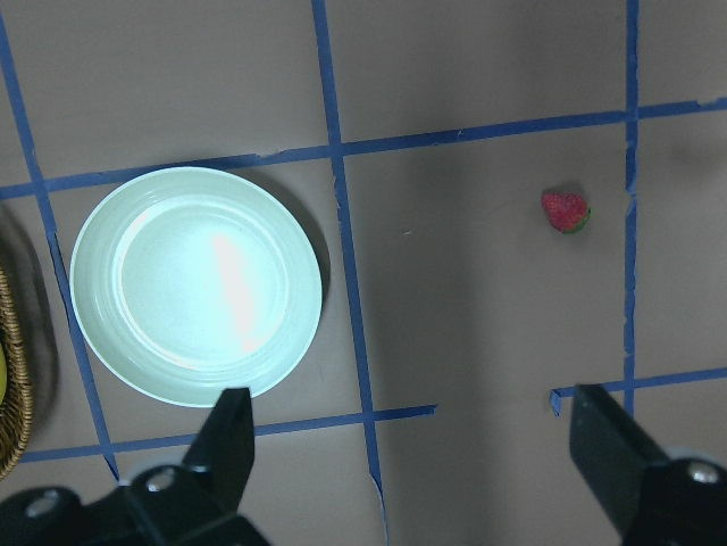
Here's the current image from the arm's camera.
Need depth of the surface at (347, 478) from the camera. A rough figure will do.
roughly 20 inches
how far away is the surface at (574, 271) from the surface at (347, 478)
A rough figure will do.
roughly 11 inches
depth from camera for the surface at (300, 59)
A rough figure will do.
roughly 16 inches
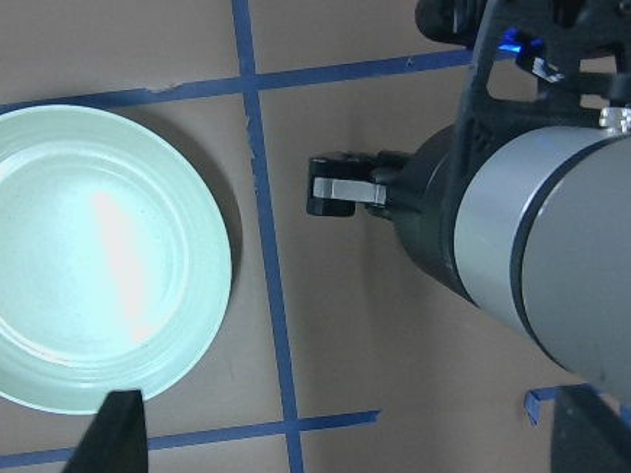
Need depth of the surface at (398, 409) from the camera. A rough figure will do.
roughly 19 inches
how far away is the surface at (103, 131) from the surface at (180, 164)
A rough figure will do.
roughly 2 inches
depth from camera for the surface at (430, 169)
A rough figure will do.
roughly 11 inches
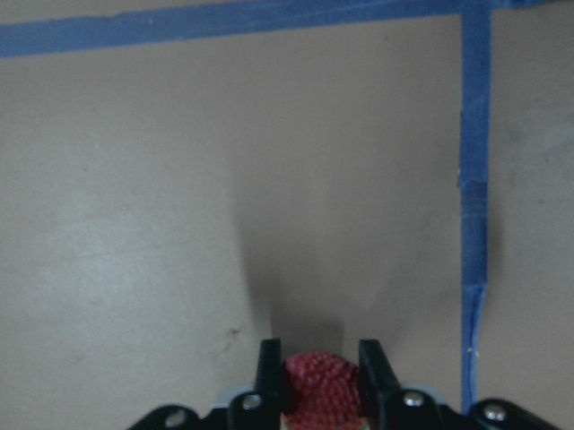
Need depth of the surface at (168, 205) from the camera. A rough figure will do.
roughly 6 inches
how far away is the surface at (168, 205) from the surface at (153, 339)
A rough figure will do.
roughly 2 inches
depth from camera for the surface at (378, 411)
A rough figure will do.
roughly 5 inches
